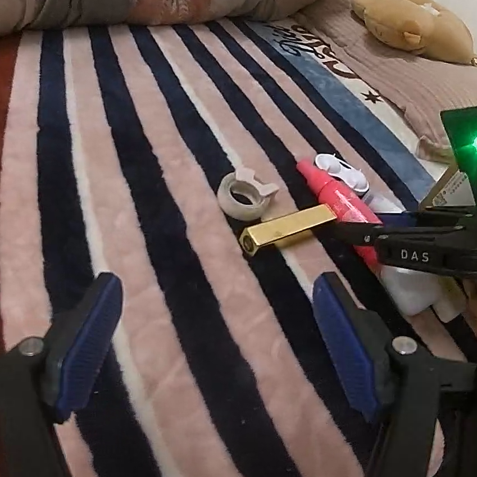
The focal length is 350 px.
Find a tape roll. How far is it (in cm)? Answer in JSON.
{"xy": [240, 183], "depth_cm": 27.7}
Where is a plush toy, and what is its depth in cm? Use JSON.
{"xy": [411, 23], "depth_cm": 46.3}
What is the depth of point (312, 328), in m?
0.213
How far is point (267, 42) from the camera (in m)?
0.559
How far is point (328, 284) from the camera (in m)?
0.110
